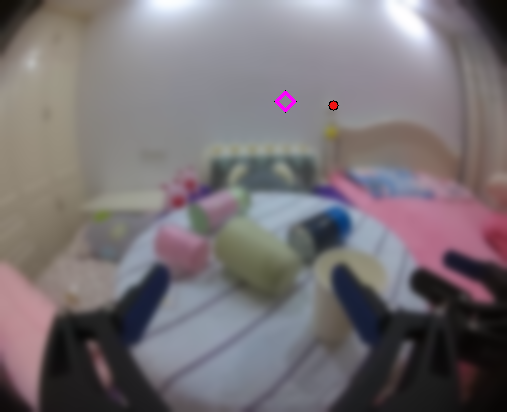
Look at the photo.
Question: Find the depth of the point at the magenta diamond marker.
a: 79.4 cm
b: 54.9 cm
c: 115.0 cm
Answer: c

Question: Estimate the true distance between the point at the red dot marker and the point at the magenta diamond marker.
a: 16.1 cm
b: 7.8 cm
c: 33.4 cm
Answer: c

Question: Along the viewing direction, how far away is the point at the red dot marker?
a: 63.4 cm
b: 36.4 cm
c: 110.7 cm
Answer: c

